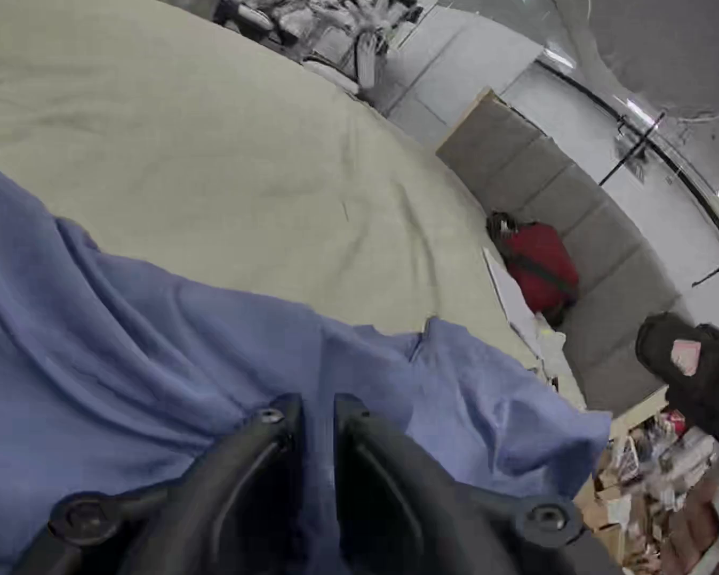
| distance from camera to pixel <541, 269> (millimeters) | 652 |
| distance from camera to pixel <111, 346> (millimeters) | 82 |
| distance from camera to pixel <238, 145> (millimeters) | 252 |
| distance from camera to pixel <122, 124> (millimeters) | 162 |
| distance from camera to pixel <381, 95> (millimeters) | 3222 |
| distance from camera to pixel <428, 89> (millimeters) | 2709 |
